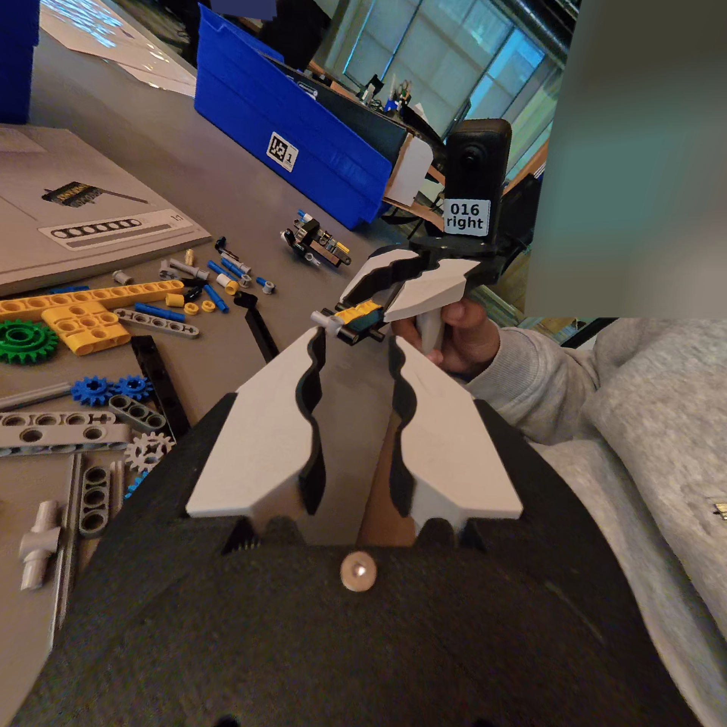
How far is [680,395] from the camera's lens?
0.17 m

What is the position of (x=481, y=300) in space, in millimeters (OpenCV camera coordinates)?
(1440, -772, 3712)

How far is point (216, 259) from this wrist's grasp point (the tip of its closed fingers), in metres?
0.16

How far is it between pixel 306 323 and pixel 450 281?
0.395 ft

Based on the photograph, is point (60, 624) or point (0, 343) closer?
point (60, 624)

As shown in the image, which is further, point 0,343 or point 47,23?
point 47,23

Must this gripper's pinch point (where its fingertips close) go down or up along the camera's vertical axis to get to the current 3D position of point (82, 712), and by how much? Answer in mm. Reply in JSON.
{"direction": "down", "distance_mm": 57}

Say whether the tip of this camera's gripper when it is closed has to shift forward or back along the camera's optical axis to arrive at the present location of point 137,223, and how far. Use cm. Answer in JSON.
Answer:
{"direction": "forward", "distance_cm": 5.4}

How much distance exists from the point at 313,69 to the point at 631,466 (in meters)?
4.13

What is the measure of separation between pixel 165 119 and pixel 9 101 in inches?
7.40

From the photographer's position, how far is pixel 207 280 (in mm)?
209

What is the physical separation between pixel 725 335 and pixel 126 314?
1.060ft

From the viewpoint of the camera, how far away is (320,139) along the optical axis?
39.3cm

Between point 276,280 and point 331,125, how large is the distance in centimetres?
25.3

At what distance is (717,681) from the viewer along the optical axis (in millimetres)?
109

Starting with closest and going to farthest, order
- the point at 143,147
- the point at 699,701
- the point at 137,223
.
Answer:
the point at 699,701
the point at 137,223
the point at 143,147

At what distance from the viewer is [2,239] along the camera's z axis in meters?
0.15

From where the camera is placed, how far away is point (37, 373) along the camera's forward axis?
0.13 meters

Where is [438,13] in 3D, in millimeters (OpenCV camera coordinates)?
(1106, -5182, 4510)

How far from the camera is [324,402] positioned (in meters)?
0.20

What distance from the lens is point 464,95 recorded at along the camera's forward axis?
4864 mm

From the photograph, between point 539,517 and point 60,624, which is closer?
point 539,517

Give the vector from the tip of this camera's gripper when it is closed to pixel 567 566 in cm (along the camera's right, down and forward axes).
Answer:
(3.7, 5.1, -9.8)

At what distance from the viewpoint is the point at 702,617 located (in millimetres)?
120

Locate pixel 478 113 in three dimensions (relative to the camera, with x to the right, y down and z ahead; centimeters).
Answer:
(184.3, -401.6, 489.1)

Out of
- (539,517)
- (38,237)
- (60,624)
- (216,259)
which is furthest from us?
(216,259)

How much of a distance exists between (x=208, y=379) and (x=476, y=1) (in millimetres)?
6843
